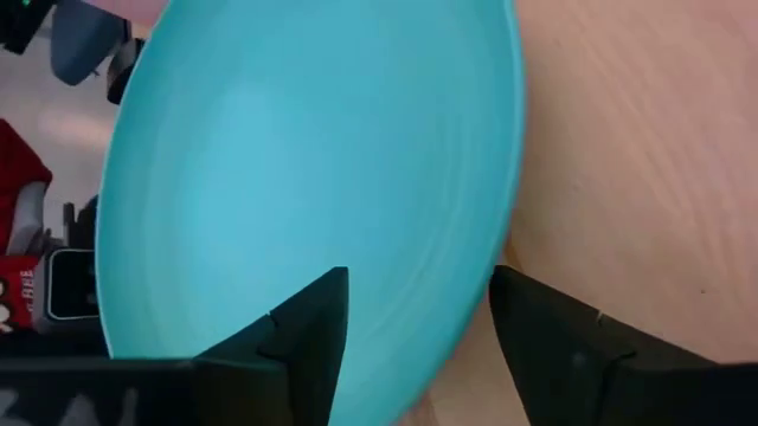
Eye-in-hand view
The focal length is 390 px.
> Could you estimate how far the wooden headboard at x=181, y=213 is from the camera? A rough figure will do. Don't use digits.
Not found.
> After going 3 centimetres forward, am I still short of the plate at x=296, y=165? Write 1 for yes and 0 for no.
1
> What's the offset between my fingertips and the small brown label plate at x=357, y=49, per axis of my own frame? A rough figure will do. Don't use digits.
Not in frame.
